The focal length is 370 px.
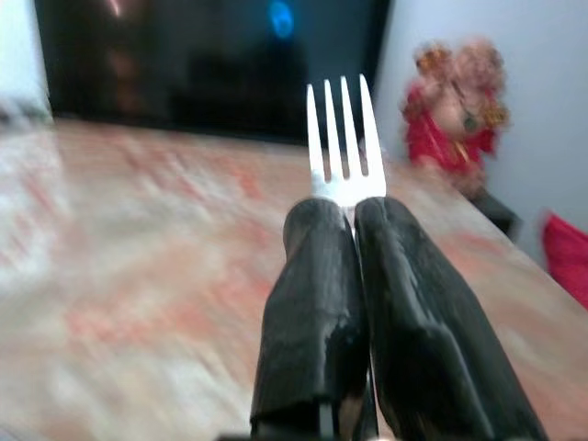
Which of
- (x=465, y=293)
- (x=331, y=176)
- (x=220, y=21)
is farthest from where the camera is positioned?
(x=220, y=21)

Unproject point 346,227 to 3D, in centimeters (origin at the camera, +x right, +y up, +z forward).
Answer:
(1.3, -0.2, 8.0)

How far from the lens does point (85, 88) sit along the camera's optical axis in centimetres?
85.8

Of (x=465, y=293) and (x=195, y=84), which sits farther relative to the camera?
(x=195, y=84)

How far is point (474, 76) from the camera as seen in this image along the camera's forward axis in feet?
2.606

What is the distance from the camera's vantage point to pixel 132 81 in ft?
2.770

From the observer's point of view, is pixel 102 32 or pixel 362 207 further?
pixel 102 32

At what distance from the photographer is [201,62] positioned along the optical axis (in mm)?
821

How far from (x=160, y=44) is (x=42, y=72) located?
333mm

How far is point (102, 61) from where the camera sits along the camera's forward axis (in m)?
0.832

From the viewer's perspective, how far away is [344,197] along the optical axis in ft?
0.353

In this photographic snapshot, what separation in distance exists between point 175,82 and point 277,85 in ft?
0.773

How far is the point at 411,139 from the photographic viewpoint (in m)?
0.874

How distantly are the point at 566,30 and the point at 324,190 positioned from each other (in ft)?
3.421

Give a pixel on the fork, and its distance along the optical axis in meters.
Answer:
[348, 190], 0.108 meters

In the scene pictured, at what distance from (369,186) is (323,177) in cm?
1.5

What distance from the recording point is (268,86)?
2.736 feet

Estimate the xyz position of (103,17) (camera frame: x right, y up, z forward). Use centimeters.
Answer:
(-40.3, 44.5, 80.0)
